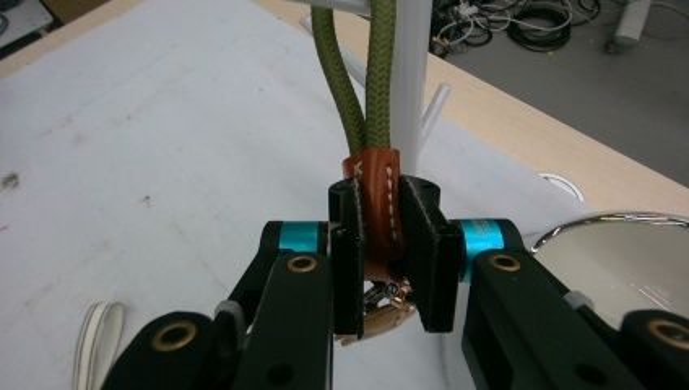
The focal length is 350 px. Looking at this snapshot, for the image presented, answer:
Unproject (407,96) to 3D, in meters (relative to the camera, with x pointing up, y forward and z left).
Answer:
(0.043, 0.157, -0.028)

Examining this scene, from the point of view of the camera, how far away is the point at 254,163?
32.9 cm

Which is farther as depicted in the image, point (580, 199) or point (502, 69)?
point (502, 69)

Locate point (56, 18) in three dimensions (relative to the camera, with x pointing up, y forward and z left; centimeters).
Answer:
(80.4, 160.6, 131.7)

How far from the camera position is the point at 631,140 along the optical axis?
102.8 centimetres

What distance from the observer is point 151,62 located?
16.60 inches

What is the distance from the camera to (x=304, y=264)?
0.240ft

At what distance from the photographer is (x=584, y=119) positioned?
1.085m

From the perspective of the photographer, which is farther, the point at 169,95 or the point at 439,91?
the point at 169,95

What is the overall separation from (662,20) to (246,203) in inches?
65.31

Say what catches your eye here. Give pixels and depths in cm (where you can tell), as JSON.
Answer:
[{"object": "white peg stand", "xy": [410, 73], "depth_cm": 14.8}, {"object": "round white-rimmed mirror", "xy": [616, 251]}]

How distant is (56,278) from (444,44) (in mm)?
1314

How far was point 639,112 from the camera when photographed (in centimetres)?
107.2

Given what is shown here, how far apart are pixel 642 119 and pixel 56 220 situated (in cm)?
140.4

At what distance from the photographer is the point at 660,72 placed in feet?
3.734

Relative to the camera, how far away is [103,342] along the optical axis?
25.0 centimetres

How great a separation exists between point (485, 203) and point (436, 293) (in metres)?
0.221
